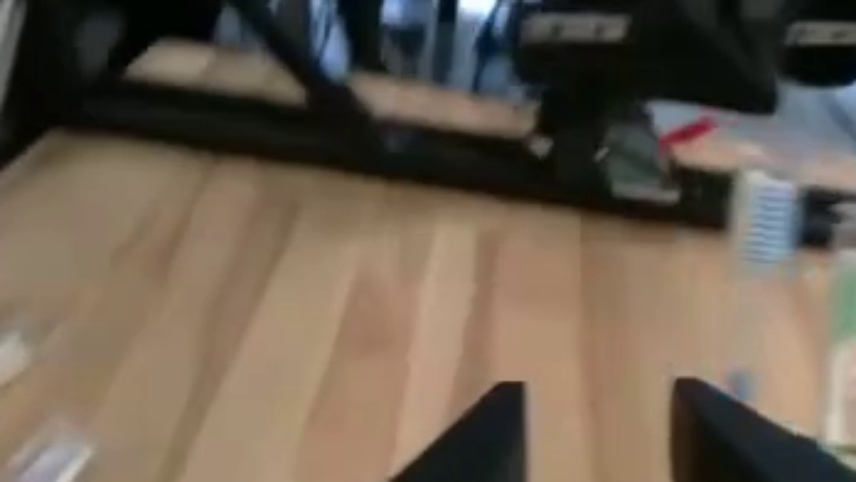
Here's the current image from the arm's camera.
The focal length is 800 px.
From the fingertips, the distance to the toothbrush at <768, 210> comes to 13.9cm.
